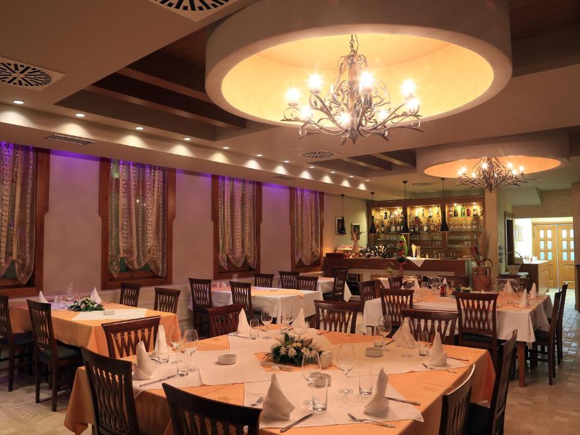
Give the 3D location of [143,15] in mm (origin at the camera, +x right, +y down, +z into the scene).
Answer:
(-833, -1147, 2479)

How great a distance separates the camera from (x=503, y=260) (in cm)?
1126

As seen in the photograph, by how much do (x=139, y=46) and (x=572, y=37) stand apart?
3.15 metres

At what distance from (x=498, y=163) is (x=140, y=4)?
601 cm

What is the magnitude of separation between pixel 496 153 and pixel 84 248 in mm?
5958

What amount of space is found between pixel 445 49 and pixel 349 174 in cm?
507

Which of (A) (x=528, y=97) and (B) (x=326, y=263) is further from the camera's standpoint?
(B) (x=326, y=263)

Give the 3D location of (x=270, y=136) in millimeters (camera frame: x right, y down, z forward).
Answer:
(-251, -1022, 5547)

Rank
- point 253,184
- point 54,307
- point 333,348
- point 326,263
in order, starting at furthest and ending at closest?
point 326,263 → point 253,184 → point 54,307 → point 333,348

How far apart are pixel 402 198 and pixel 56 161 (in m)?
8.94

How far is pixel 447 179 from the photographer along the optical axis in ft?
30.9

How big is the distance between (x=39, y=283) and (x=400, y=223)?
9.22 m

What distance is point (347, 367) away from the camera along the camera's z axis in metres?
2.19

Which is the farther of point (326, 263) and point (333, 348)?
point (326, 263)

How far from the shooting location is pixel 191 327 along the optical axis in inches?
289

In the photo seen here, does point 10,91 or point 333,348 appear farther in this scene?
point 10,91

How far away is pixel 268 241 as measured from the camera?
30.2ft

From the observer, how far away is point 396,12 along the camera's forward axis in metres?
2.44

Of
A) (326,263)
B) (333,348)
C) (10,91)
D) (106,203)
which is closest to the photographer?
(333,348)

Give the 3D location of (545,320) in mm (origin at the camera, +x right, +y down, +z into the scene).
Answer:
(3000, 1206, 5225)

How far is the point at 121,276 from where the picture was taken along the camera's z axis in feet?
22.1

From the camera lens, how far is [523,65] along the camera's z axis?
11.5 ft

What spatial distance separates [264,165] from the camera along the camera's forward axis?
24.0ft
